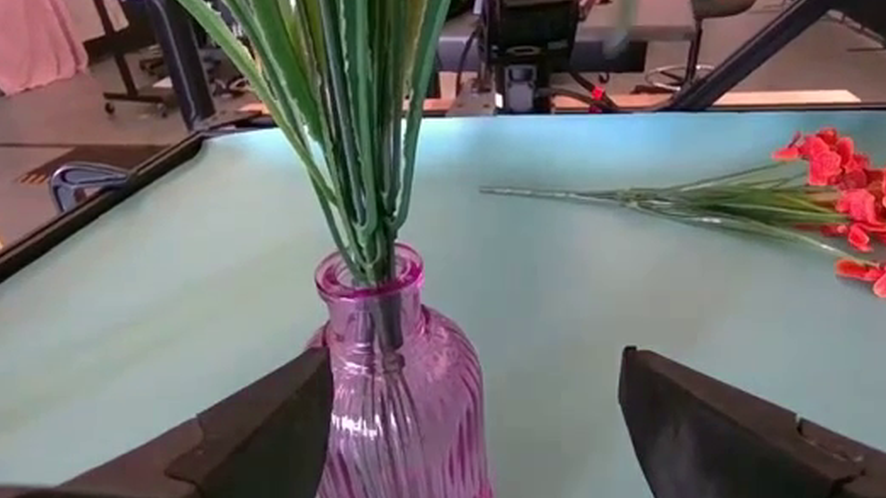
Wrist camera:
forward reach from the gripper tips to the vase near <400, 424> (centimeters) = 3.5
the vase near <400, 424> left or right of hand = left
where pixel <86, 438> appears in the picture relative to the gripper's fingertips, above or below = below
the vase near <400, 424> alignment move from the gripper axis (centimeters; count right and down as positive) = [-1.9, 3.7]
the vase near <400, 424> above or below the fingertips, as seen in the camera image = below
